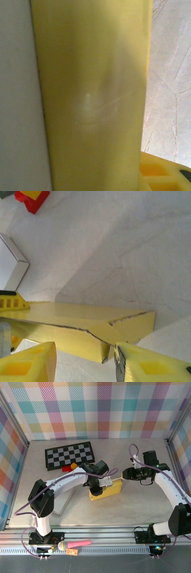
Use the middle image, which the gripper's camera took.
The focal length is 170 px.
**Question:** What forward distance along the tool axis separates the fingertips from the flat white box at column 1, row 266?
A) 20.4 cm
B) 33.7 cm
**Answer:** B

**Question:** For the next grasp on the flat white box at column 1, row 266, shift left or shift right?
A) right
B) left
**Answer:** B

